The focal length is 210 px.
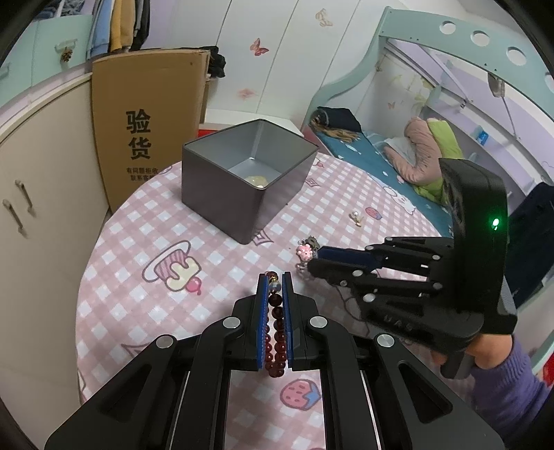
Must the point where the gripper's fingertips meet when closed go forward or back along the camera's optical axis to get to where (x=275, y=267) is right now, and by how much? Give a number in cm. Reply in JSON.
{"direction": "forward", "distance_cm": 6.9}

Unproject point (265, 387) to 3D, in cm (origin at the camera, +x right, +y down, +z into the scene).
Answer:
(-0.6, 11.3, 12.5)

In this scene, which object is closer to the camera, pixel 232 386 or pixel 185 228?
pixel 232 386

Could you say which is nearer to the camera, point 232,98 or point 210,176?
point 210,176

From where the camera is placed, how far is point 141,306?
137mm

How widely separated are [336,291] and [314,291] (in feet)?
0.083

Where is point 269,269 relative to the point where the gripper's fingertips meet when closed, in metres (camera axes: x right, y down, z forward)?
(-0.003, 0.001, 0.066)

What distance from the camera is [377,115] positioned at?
1.533m

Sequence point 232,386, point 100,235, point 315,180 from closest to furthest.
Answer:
1. point 232,386
2. point 100,235
3. point 315,180

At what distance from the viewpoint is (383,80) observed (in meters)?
1.265

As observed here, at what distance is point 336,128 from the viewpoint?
4.311 ft

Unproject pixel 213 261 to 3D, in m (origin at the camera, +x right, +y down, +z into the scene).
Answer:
(-0.053, 0.027, 0.184)

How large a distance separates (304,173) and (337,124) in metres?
1.289

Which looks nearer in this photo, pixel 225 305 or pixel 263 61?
pixel 225 305

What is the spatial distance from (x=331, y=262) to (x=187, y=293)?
0.119 m

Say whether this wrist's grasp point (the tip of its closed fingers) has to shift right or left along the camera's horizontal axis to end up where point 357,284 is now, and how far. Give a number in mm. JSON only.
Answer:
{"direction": "right", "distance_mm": 58}

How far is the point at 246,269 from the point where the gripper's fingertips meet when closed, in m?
0.063

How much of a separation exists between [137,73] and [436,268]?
87.8cm

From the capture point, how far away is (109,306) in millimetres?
125

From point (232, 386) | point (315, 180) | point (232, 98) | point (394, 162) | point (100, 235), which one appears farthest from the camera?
point (394, 162)

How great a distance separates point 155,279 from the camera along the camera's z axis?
15.6 cm

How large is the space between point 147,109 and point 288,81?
105.3 centimetres

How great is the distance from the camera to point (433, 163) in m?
1.111

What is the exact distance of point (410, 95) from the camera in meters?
1.372

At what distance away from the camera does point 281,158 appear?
293mm

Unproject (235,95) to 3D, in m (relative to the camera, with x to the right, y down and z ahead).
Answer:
(-0.257, -0.931, 1.245)

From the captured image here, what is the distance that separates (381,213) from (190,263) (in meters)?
0.298
